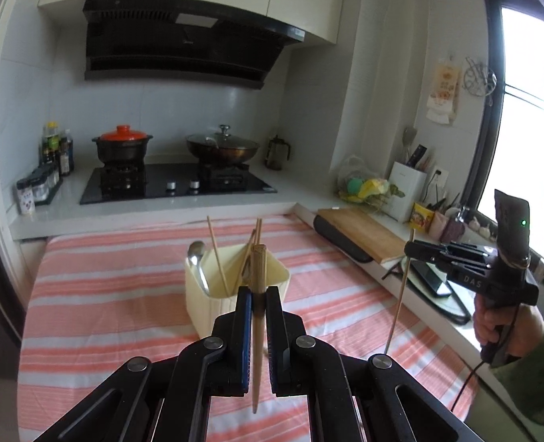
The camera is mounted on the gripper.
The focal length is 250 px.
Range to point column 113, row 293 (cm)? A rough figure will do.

Around 43 cm.

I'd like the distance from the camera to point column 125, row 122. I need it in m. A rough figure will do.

About 0.97 m.

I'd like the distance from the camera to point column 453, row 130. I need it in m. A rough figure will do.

0.84 m from the camera.

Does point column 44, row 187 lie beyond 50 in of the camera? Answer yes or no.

no

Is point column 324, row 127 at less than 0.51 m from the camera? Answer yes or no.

no

